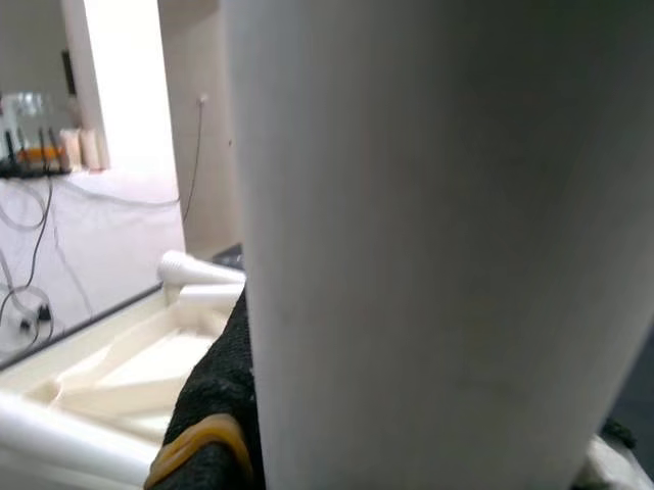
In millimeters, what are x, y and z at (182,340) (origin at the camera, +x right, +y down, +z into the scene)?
(-160, 110, 451)

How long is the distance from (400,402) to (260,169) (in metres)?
0.039

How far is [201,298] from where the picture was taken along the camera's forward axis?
0.468 metres

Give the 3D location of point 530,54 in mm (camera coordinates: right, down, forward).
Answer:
(23, -21, 47)

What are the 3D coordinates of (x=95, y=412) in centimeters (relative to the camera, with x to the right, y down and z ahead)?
(-17.7, 13.1, 31.2)

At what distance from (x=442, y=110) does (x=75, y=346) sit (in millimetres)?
459

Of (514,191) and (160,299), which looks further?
(160,299)

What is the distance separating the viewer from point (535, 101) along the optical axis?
4.7 centimetres

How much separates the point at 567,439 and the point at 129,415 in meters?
0.325

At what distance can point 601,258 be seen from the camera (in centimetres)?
5.2

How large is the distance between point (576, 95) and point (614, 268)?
0.074 feet

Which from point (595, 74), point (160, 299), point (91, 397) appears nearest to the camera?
point (595, 74)

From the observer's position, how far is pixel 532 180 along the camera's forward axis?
0.160ft

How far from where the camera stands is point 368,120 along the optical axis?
0.050 metres

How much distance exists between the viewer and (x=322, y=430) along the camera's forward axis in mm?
62

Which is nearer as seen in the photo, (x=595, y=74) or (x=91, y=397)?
(x=595, y=74)

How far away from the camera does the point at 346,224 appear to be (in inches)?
2.13

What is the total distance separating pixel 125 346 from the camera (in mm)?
419

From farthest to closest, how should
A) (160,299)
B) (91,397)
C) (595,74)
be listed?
1. (160,299)
2. (91,397)
3. (595,74)

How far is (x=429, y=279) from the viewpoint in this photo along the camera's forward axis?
53mm

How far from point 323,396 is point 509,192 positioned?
0.126 ft

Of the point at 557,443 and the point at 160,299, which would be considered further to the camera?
the point at 160,299
